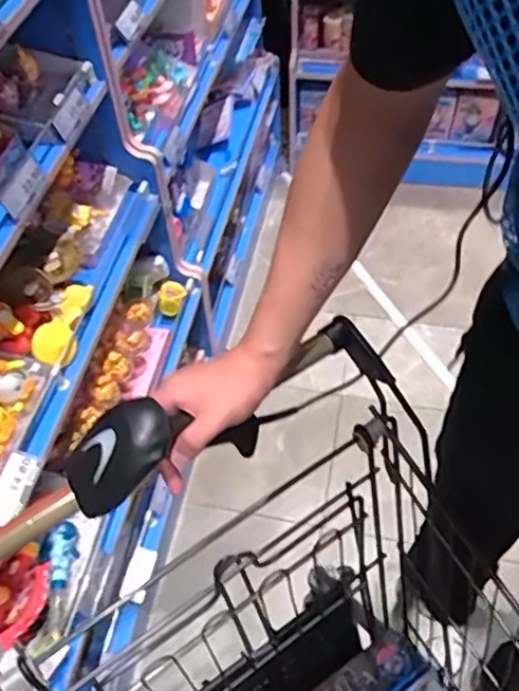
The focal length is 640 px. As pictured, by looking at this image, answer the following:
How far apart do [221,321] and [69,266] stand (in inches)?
27.40

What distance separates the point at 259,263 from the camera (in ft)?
6.30

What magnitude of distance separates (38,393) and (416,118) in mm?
640

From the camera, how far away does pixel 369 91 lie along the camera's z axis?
0.49 m

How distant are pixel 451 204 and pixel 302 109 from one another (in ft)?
1.78

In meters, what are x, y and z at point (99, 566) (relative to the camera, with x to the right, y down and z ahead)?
(-0.254, 0.352, 1.026)

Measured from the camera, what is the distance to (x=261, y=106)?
1762 millimetres

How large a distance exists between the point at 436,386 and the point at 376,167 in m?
1.21

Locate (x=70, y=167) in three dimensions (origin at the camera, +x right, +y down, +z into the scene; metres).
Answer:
(-0.314, -0.295, 1.056)

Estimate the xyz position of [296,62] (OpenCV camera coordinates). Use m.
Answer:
(0.105, -0.801, 1.811)

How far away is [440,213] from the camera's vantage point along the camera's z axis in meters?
1.83

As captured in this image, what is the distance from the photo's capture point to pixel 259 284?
1911 millimetres

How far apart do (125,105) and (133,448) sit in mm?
791

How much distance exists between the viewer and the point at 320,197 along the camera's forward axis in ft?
1.70

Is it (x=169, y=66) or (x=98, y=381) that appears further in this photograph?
(x=169, y=66)

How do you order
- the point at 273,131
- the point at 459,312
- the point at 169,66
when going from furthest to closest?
the point at 273,131 > the point at 459,312 > the point at 169,66

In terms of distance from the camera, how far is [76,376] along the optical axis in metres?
0.96

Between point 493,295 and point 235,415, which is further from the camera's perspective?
point 493,295

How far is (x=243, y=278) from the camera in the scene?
181.1 cm

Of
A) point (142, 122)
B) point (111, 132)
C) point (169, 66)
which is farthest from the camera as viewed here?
point (169, 66)

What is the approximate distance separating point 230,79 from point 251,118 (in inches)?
4.59

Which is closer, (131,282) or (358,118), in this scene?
(358,118)

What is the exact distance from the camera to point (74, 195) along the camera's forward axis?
42.44 inches
